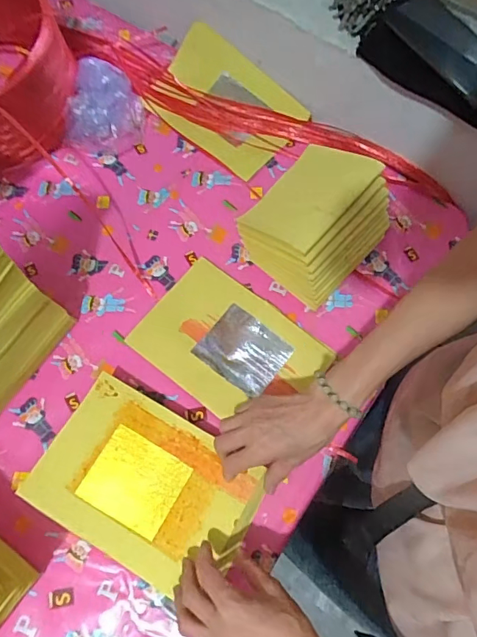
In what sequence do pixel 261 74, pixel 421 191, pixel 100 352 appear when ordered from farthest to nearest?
pixel 261 74
pixel 421 191
pixel 100 352

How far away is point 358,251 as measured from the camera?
0.599m

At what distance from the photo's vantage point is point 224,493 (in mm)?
502

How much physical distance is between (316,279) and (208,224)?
19.7 centimetres

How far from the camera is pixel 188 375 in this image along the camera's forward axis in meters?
0.585

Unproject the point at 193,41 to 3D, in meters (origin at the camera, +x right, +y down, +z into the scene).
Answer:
(-0.069, -0.425, 0.714)

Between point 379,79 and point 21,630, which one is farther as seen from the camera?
point 379,79

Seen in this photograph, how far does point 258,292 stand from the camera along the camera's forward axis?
0.624m

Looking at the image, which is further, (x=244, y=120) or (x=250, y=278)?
(x=244, y=120)

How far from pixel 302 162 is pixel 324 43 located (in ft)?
0.567

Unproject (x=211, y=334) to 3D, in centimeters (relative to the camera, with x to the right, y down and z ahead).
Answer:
(-3.6, 2.2, 60.2)

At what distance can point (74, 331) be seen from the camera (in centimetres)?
61.1

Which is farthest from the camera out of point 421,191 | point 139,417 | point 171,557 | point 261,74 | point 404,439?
point 261,74

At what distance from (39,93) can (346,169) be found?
1.436 feet

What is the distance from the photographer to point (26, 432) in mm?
563

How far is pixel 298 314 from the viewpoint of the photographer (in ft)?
2.014

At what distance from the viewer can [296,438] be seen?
1.451ft

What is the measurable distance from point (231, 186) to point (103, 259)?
0.216m

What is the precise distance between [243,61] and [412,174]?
31.9 centimetres

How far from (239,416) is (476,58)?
0.538 m

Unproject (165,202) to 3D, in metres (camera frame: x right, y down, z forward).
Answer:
(-0.108, -0.172, 0.680)

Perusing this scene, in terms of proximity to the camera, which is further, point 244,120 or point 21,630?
point 244,120

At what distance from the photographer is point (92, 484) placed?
20.02 inches
